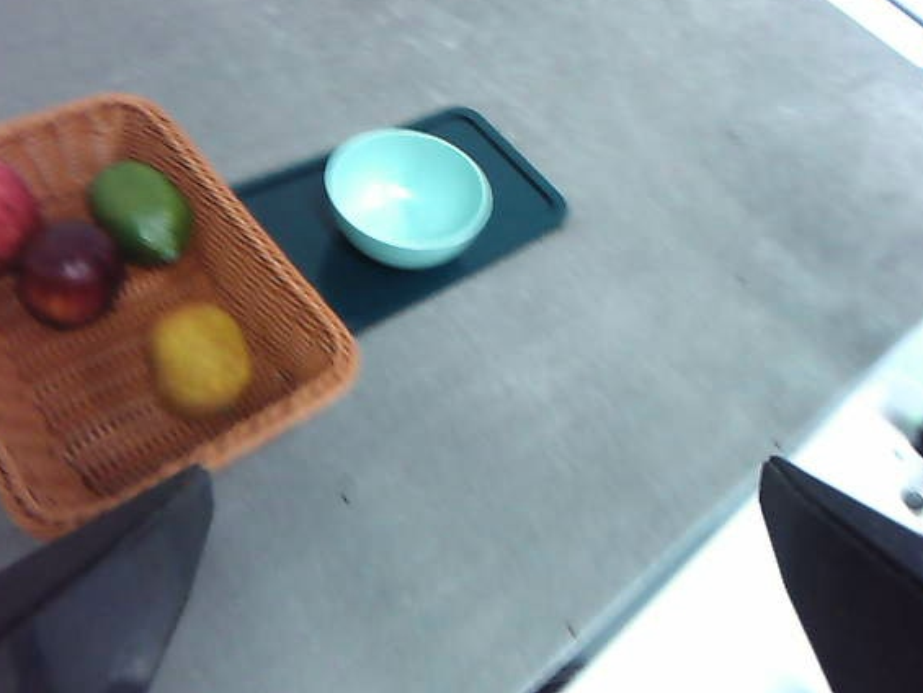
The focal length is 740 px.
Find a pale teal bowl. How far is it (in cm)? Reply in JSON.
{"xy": [409, 196], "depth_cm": 60.4}
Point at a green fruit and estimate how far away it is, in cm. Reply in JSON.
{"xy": [138, 205], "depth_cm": 48.0}
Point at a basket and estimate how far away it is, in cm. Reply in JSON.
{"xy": [69, 429], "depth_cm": 44.1}
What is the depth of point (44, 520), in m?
0.361
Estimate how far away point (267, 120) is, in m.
0.640
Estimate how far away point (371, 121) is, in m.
0.667
